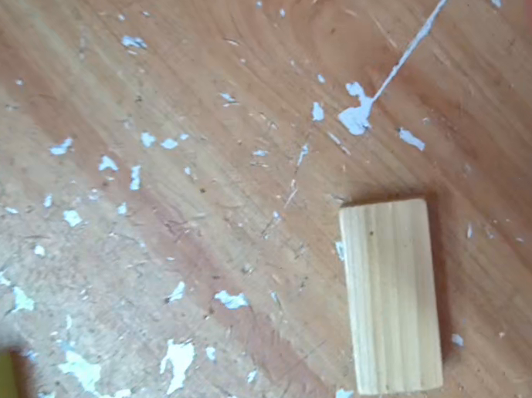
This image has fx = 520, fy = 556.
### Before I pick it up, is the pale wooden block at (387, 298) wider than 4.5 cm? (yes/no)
no

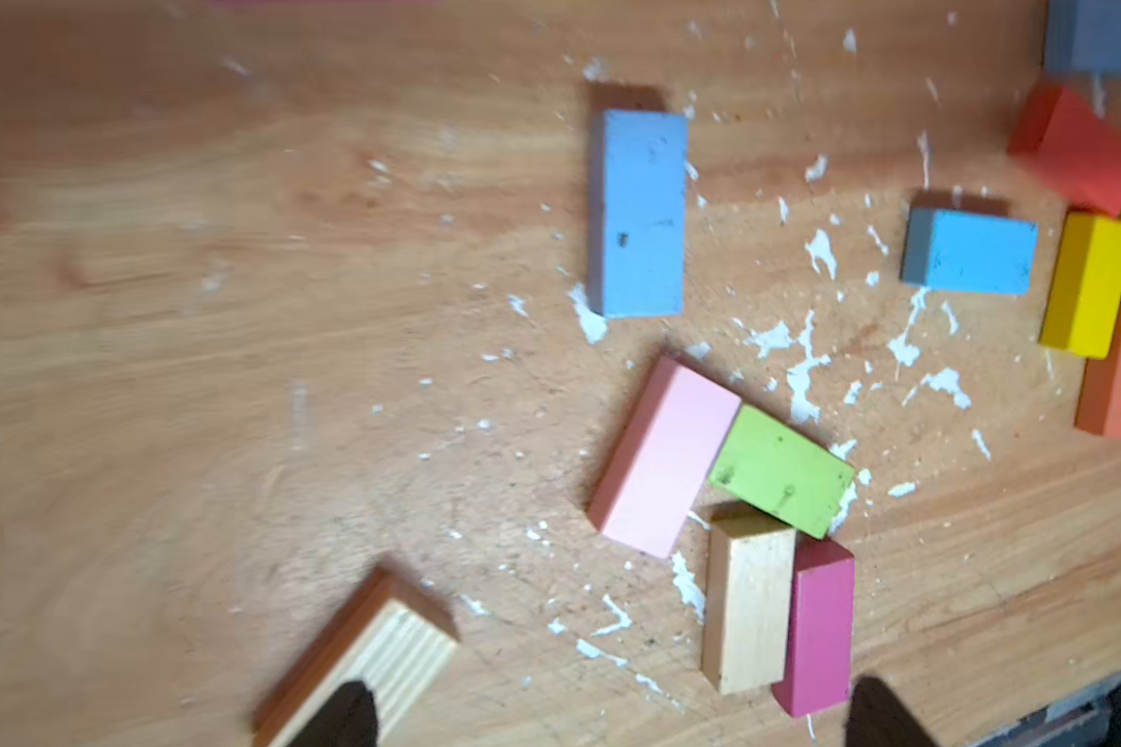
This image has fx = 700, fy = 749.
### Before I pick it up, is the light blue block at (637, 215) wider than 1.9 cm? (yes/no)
yes

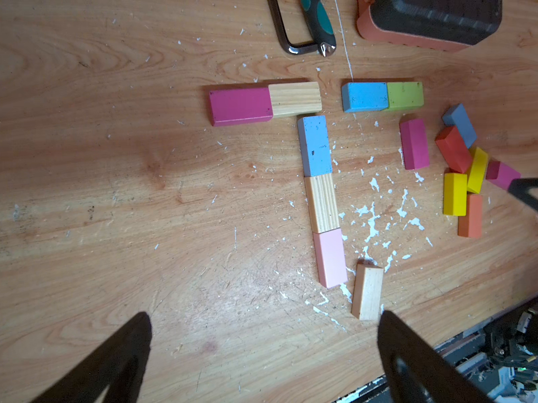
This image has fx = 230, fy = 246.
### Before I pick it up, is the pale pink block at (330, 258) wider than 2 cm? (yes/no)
yes

